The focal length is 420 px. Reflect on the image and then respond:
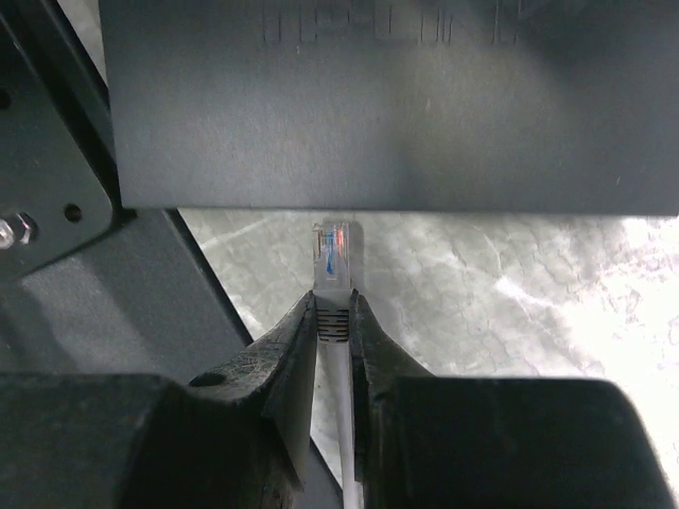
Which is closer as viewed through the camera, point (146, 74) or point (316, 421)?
point (146, 74)

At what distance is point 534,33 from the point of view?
10.5 cm

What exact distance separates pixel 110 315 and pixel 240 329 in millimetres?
49

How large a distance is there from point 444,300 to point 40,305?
15.0 cm

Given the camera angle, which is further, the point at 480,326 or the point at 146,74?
the point at 480,326

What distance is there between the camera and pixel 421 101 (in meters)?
0.112

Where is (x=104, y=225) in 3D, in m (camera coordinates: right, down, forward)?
(-0.082, -0.009, 0.140)

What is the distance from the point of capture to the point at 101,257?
0.494ft

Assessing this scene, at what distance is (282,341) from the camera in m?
0.097

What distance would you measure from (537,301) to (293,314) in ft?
0.289

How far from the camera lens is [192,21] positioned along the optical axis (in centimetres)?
11.0

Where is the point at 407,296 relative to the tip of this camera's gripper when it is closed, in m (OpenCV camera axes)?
(0.027, -0.003, 0.001)

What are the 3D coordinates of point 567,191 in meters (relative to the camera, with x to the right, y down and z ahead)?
(0.061, -0.017, 0.115)

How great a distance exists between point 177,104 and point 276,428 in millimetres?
94

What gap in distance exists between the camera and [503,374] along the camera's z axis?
156 mm

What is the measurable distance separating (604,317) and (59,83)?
7.98 inches

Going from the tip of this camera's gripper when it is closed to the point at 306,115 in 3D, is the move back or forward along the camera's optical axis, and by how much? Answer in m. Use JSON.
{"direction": "back", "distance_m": 0.033}

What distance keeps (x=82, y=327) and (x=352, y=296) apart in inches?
4.13

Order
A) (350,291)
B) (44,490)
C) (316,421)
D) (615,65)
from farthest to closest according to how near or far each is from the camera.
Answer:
1. (316,421)
2. (350,291)
3. (615,65)
4. (44,490)

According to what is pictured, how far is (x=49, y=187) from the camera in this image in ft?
0.452

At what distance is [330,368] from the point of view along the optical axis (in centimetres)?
15.7

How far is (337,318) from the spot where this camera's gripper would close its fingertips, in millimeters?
7

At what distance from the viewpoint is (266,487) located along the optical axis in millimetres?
72

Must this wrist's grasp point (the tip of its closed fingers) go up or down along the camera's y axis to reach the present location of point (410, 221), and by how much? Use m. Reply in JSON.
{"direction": "up", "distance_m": 0.029}

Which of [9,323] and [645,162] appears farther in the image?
[9,323]

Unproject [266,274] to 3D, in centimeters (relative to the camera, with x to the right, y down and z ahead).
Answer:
(-2.9, 0.8, 15.1)

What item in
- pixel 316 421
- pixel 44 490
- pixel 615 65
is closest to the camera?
pixel 44 490
